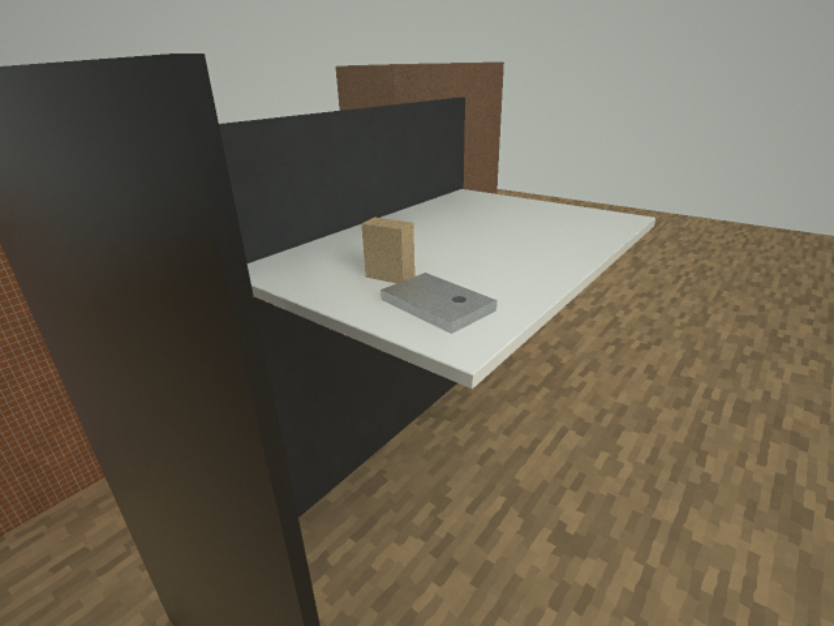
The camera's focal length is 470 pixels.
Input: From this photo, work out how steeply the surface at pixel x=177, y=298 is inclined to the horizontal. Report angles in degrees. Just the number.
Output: 90
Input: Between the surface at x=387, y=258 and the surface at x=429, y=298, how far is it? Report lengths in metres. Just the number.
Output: 0.16
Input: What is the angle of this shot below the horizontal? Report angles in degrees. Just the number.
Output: 27
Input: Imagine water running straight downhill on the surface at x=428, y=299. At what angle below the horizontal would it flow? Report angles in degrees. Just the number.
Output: 0
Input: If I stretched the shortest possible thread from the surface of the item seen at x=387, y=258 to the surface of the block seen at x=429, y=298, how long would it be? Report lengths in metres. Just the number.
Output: 0.02
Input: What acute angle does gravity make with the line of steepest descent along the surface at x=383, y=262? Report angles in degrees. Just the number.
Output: 0
